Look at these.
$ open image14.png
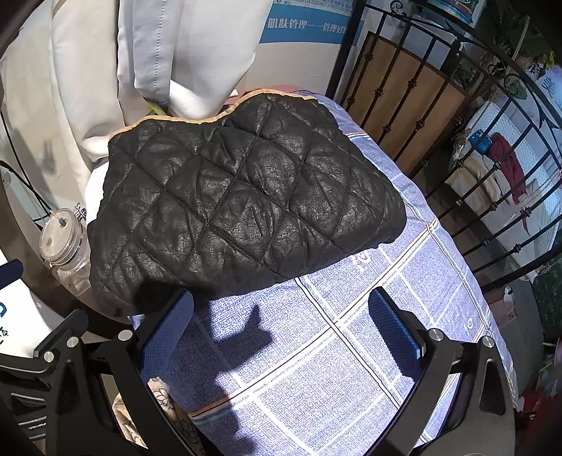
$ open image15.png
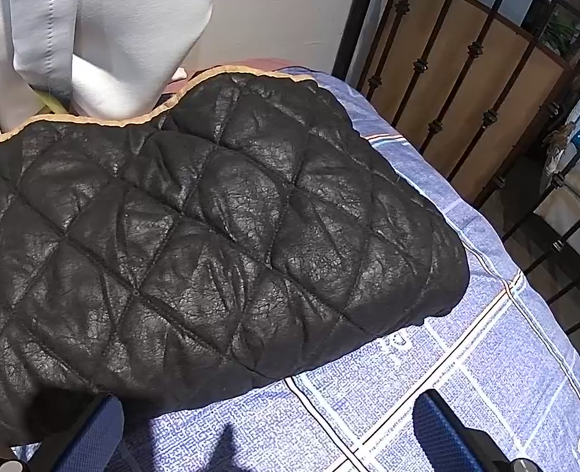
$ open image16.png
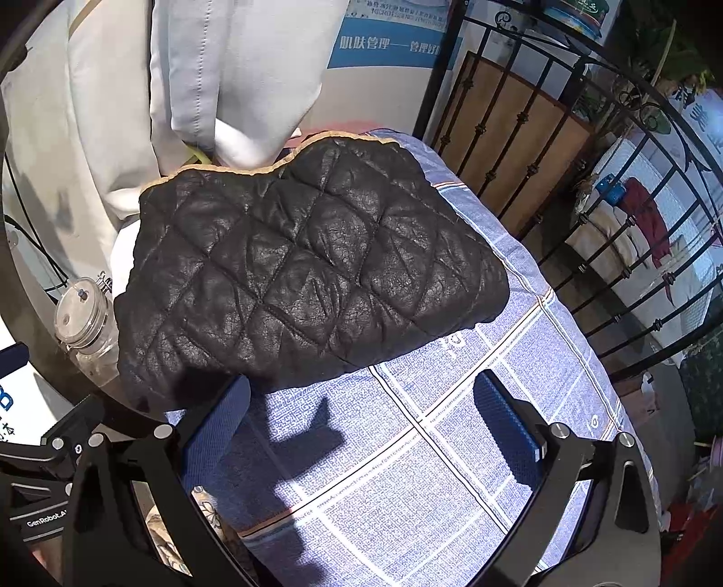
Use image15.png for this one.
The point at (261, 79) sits 30.4cm from the camera.
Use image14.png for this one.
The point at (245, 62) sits 27.8cm from the camera.
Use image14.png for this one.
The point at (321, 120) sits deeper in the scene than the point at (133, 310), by 11.3cm.
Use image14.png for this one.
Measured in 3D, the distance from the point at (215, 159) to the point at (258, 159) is 5.3cm.
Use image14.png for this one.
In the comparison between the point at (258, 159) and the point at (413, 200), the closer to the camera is the point at (258, 159).
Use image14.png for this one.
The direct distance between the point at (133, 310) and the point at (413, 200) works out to 56.2cm.
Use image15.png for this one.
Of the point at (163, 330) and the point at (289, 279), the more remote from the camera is the point at (289, 279).
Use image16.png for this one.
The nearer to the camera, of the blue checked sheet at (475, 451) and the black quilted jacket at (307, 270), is the black quilted jacket.
